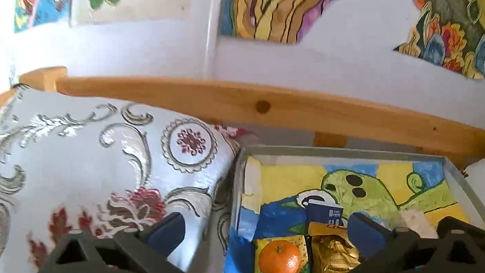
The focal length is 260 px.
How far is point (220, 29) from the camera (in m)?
0.364
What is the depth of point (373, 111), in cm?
35.1
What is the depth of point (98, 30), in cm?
35.4
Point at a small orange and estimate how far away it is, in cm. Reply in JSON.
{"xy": [280, 256], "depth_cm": 20.8}
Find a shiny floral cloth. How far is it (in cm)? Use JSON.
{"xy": [103, 167], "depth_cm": 20.8}
